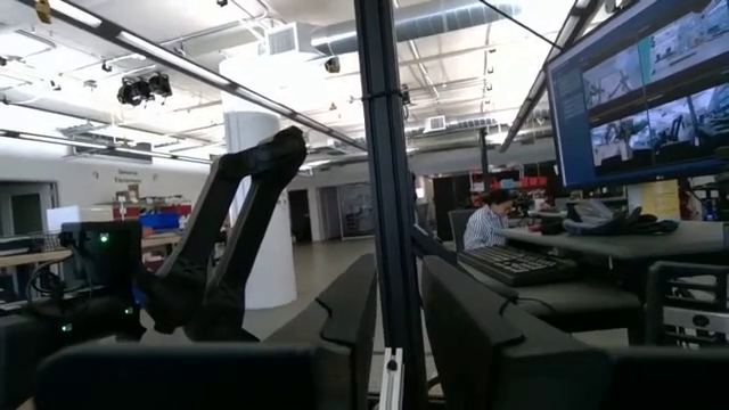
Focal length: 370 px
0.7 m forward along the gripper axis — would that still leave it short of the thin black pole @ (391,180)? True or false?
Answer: False.
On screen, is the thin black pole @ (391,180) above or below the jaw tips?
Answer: Above.
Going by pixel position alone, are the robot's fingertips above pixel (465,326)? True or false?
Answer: True.
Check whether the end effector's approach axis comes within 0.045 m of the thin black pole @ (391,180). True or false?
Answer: False.
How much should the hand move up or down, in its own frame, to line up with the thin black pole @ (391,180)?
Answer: 0.057 m down.
